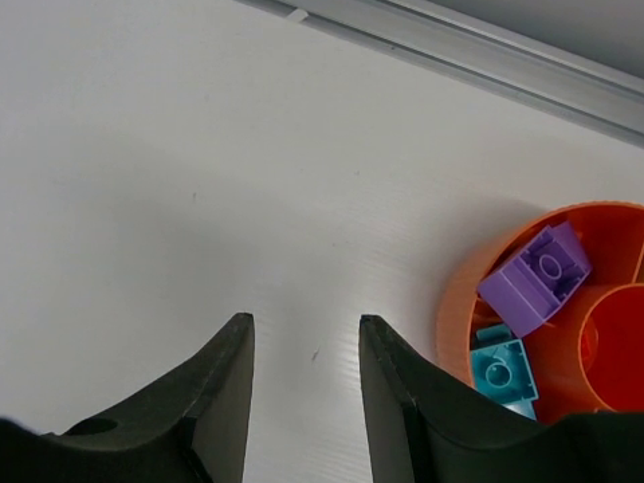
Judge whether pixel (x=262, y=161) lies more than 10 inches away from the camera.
yes

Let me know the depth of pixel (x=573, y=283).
0.256 meters

